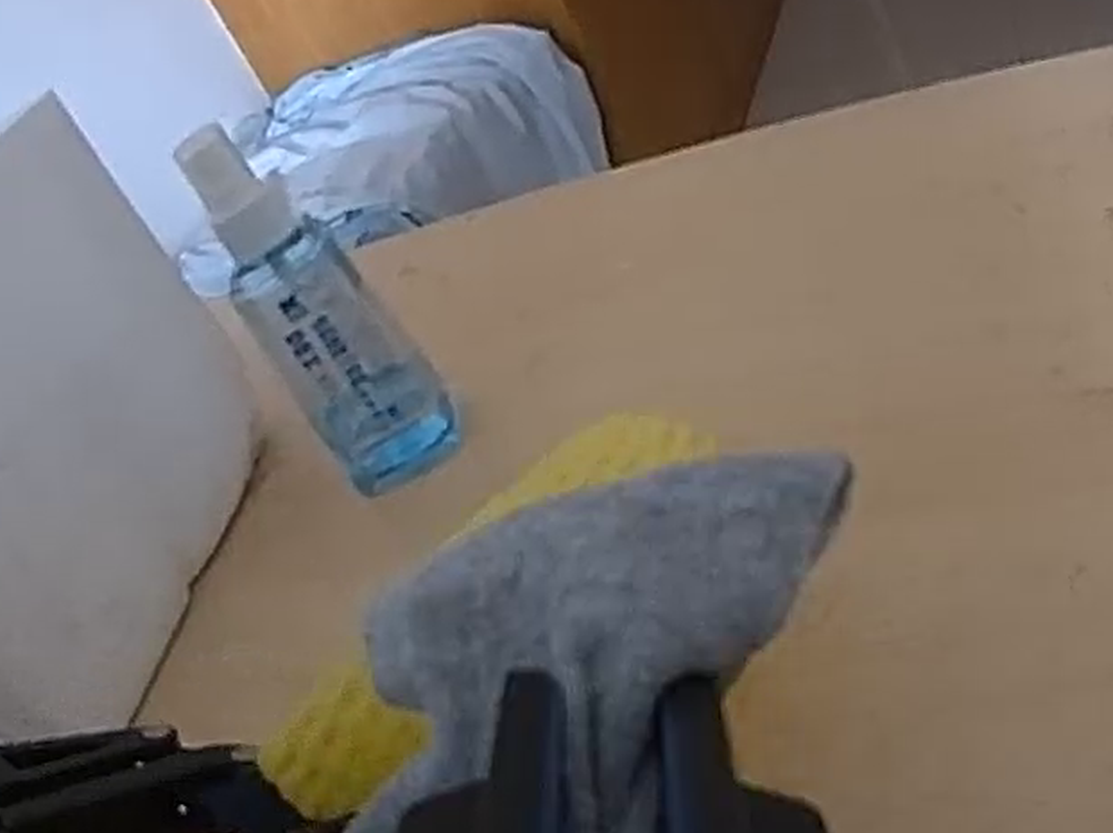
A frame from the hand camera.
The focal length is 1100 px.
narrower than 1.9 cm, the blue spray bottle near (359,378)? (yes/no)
No
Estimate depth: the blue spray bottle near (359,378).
About 333 mm.
